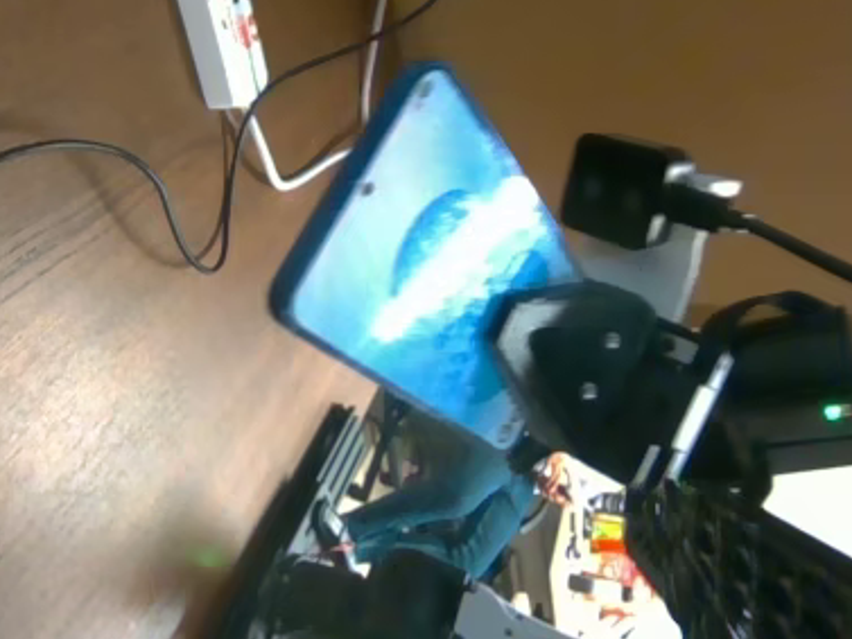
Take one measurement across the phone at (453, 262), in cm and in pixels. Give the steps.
Real size ≈ 7.4 cm
Endpoints: (380, 383), (514, 163)
Apparent size = √((514 − 380)² + (383 − 163)²) = 258 px
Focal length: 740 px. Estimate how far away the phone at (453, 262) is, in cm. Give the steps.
Distance from the camera = focal length × real size ÷ apparent size = 740 × 7.4 ÷ 258 = 21.2 cm
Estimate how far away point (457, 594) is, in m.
0.536
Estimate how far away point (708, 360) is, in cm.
27.7
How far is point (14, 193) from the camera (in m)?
0.384
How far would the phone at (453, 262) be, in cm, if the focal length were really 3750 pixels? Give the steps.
Distance from the camera = focal length × real size ÷ apparent size = 3750 × 7.4 ÷ 258 = 107.6 cm
